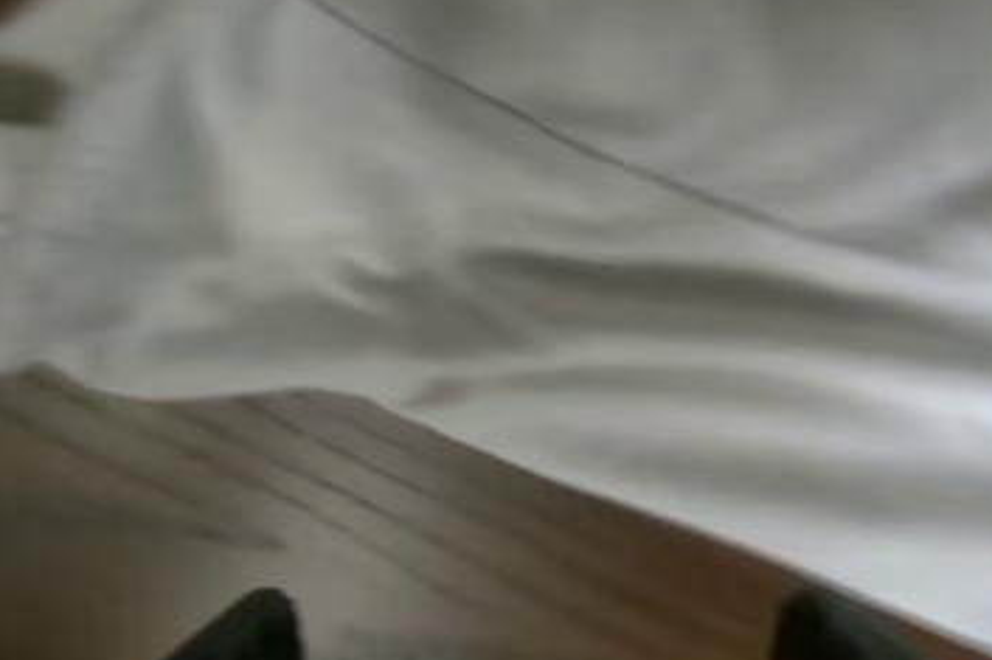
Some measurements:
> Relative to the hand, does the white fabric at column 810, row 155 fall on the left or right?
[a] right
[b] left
a
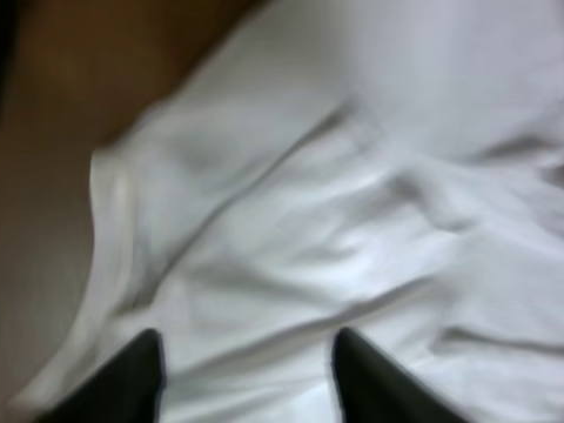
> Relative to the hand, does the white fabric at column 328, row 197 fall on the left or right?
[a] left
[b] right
b
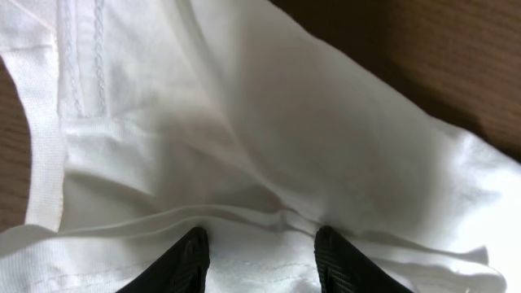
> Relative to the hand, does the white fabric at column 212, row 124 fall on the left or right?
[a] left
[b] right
a
